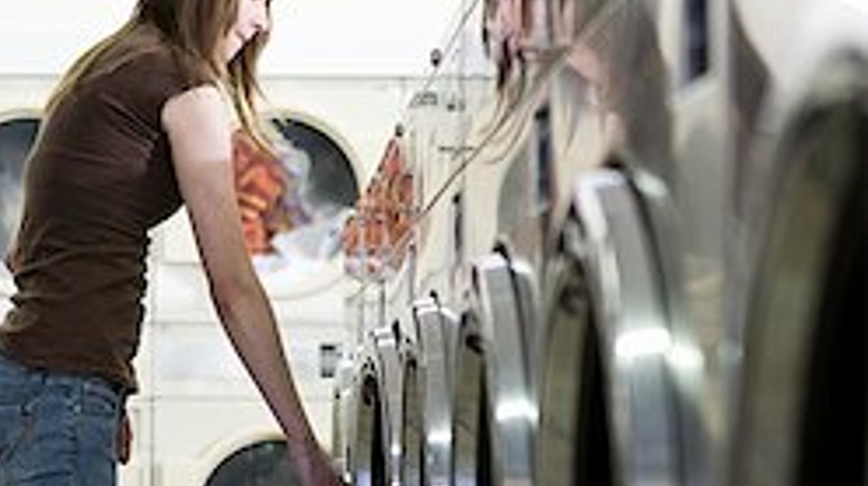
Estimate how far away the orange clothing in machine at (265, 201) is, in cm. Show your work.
Edges: (245, 132), (262, 256)
Actual size: about 32.2 cm
Apparent size = sqrt((262 - 245)^2 + (256 - 132)^2) = 125 px
Focal length: about 2290 px
Distance = focal length * actual size / apparent size = 2290 * 32.2 / 125 = 589.9 cm
